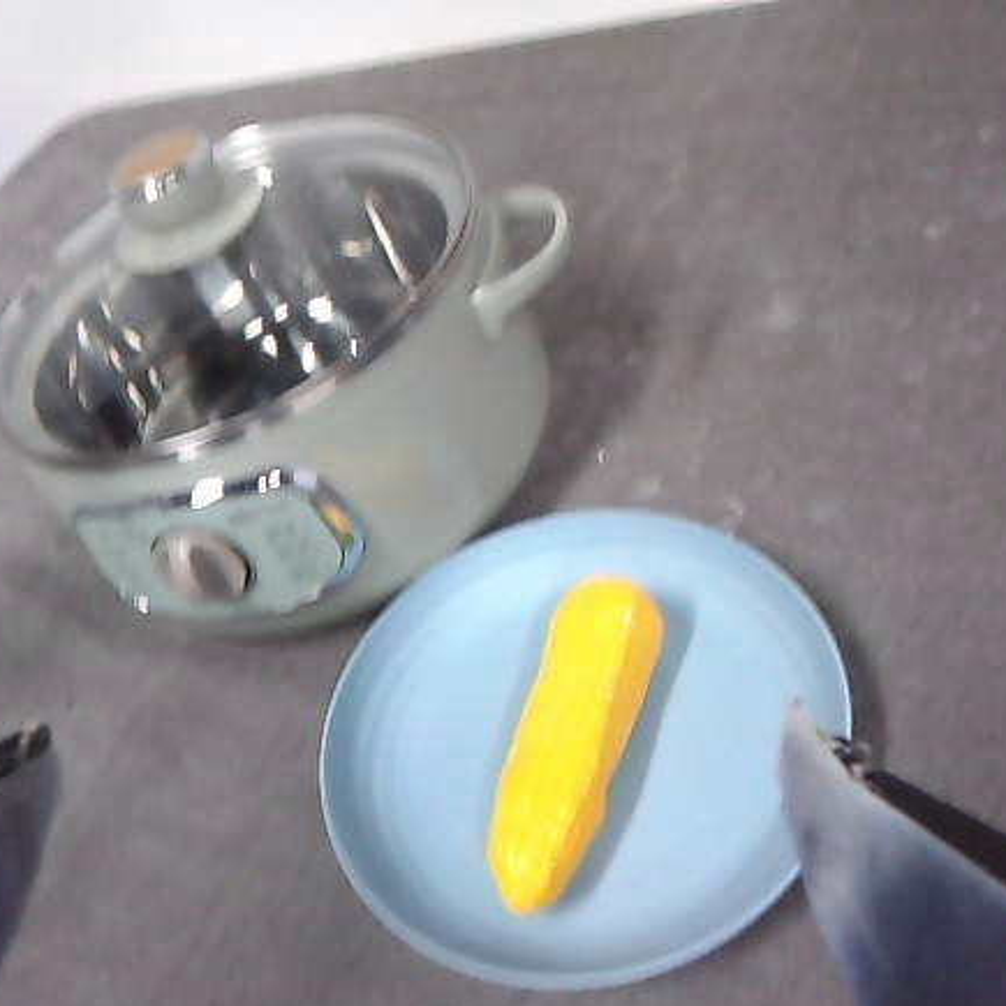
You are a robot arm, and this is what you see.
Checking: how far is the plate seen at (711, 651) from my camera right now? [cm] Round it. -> 41 cm
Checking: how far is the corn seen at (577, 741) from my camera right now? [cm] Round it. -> 37 cm
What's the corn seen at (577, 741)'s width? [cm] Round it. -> 4 cm
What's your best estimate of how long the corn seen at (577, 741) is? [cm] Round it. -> 13 cm
